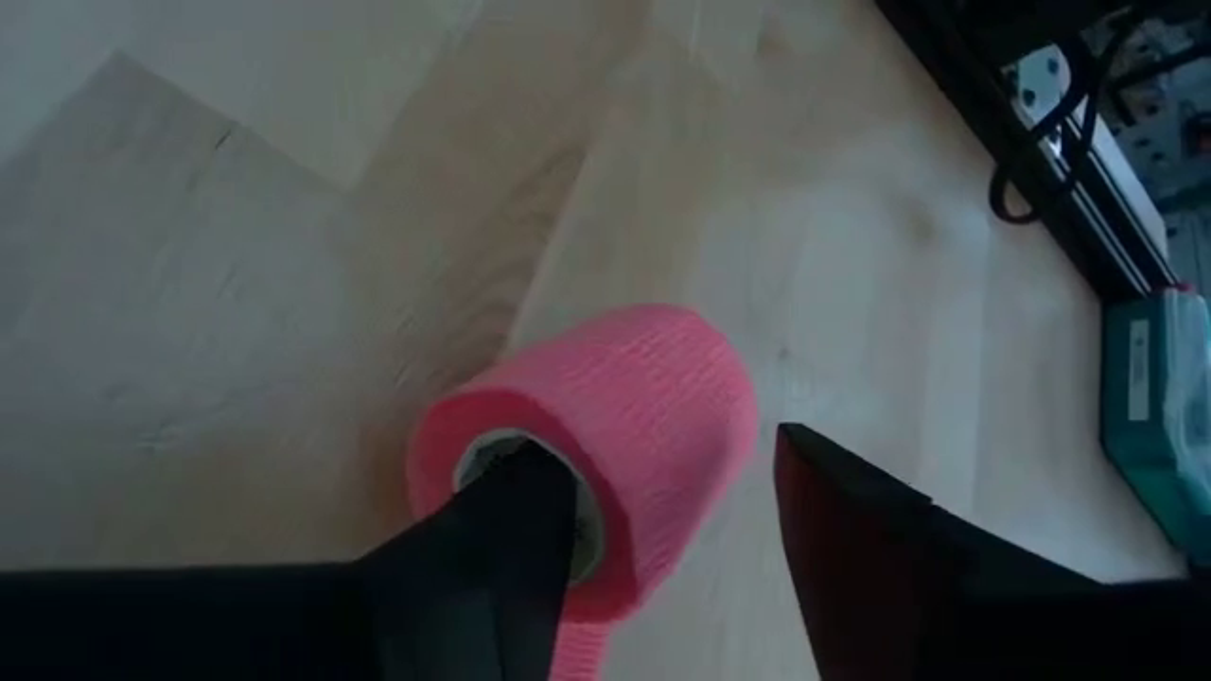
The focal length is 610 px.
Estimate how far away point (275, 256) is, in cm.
10.9
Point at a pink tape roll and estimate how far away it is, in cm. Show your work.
Pixel: (629, 394)
Edges: (513, 357), (679, 556)
Size in pixels = √((679 - 513)² + (556 - 357)²) = 259 px
Actual size ≈ 4.0 cm
Distance from the camera = focal length × actual size / size in pixels = 610 × 4.0 / 259 = 9.4 cm
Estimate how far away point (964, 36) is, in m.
0.282
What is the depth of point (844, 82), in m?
0.241
